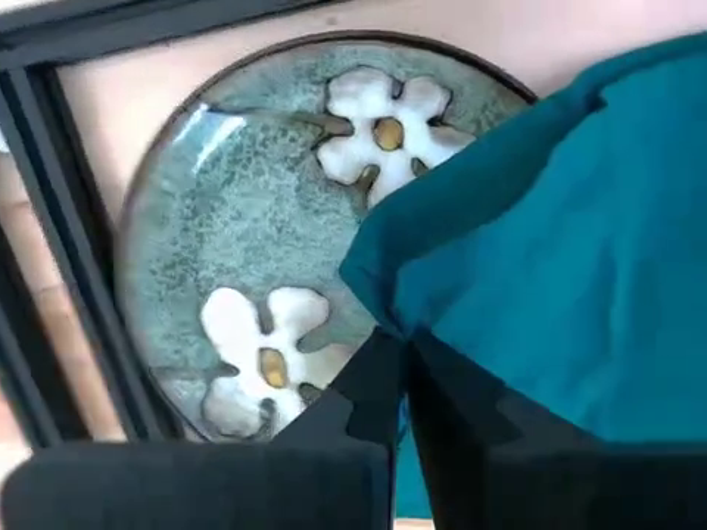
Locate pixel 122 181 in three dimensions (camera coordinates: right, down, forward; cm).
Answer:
(-10.7, -3.8, 22.3)

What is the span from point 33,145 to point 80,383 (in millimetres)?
125

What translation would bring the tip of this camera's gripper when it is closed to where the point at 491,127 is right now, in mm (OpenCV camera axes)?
(41, -74, 75)

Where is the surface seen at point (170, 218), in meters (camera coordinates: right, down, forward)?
(-0.076, -0.019, 0.200)

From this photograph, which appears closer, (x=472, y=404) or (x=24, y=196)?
(x=472, y=404)

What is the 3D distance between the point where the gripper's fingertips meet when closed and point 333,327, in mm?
119

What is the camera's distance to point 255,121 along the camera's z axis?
0.188 meters

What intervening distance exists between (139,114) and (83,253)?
0.067m

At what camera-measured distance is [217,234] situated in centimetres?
20.9

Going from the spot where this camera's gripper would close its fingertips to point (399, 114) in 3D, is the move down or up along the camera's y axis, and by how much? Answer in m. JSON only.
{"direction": "up", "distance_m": 0.080}

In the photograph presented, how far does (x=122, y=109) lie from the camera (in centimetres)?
21.3

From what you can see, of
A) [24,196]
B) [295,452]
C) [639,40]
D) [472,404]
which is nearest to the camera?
[295,452]

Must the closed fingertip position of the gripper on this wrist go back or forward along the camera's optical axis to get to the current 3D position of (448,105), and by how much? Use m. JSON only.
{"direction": "forward", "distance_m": 0.075}

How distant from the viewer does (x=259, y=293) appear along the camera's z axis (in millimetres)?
221

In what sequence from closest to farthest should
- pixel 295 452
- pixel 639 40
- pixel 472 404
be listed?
pixel 295 452 < pixel 472 404 < pixel 639 40

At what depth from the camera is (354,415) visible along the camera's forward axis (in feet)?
0.211

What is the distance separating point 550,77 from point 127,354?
8.92 inches

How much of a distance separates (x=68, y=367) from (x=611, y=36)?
11.81 inches

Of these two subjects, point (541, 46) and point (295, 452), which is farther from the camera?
point (541, 46)

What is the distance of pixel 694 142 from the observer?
178 millimetres

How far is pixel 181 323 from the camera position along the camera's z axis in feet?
0.722

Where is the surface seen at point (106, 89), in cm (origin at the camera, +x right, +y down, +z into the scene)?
(-10.8, -7.7, 21.1)

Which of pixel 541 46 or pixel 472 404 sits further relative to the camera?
pixel 541 46

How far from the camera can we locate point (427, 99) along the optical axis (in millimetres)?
186

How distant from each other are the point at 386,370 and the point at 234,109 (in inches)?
5.49

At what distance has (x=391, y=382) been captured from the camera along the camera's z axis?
76mm

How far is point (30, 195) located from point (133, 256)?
0.056 metres
